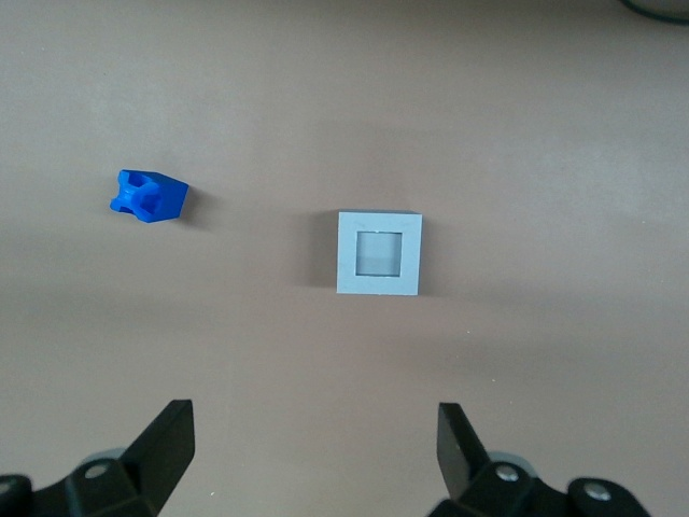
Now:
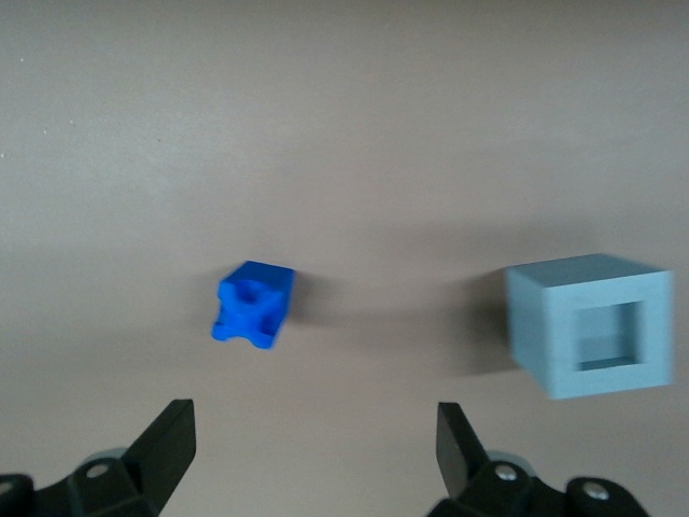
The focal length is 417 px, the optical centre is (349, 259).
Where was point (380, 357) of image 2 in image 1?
[241, 260]
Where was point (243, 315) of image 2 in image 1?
[132, 192]
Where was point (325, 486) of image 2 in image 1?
[189, 353]
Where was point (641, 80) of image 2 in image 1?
[448, 92]
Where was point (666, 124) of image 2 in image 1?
[464, 126]
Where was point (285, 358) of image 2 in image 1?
[173, 249]
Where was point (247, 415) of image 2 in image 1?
[138, 288]
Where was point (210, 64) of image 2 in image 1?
[149, 27]
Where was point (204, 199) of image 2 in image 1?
[130, 122]
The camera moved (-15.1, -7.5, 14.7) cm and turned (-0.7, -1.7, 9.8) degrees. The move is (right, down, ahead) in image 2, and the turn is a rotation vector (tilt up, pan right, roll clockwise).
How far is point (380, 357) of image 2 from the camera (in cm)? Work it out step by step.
Same point in image 1: (241, 260)
Lens distortion: small
With the camera's turn undone = (241, 260) rotated by (0.7, 1.7, -9.8) degrees = (255, 272)
Parallax in x = 255 - 380 = -125 px
Pixels from centre = 255 - 349 = -94 px
Depth = (focal length · move right - pixels from centre · move ahead) / parallax = (417 · (-15.1) - (-94) · 14.7) / (-125) = (-6296.7 - (-1381.8)) / (-125) = -4914.9 / (-125) = 39.3 cm
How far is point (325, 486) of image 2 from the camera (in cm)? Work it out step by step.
Same point in image 1: (189, 353)
Lens distortion: small
With the camera's turn undone = (189, 353) rotated by (0.7, 1.7, -9.8) degrees = (221, 371)
Parallax in y = 371 - 486 = -115 px
Pixels from centre = 371 - 259 = 112 px
Depth = (focal length · move down - pixels from centre · move ahead) / parallax = (417 · (-7.5) - 112 · 14.7) / (-115) = (-3127.5 - 1646.4) / (-115) = -4773.9 / (-115) = 41.5 cm
